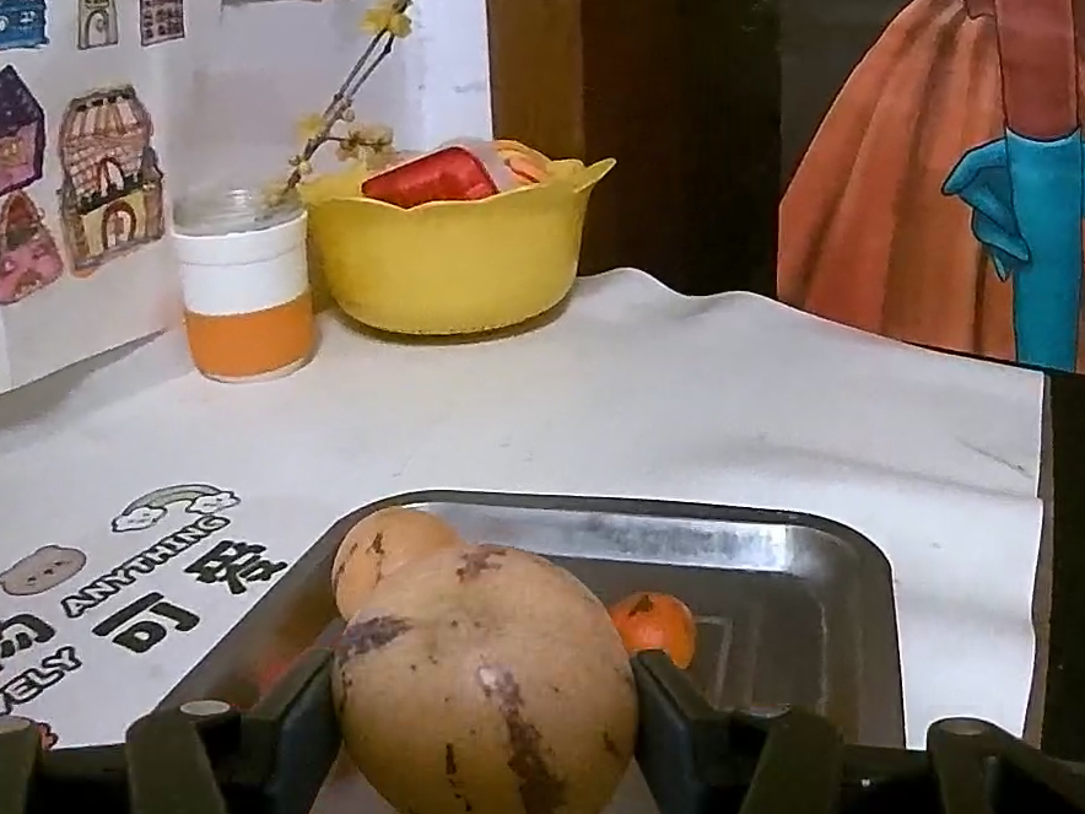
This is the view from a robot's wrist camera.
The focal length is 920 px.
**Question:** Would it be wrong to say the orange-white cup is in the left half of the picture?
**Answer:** no

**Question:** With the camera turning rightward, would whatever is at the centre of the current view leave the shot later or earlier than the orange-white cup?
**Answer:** later

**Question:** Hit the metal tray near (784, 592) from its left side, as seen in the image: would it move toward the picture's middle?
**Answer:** no

